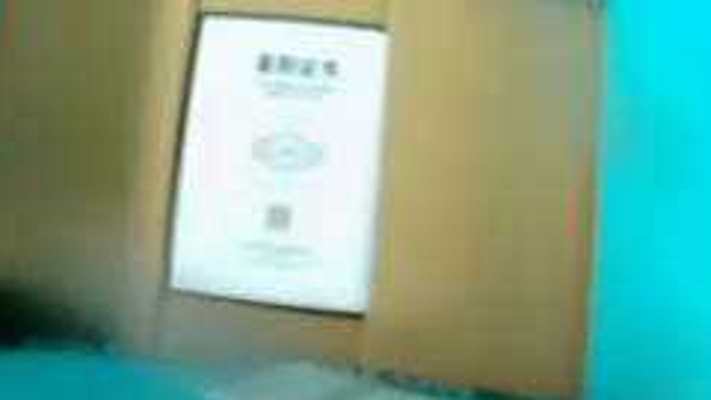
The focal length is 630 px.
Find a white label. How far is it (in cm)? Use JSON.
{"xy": [279, 152], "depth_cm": 34.3}
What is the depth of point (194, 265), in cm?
34.2
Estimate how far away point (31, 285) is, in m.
0.339
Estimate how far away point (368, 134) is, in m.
0.343
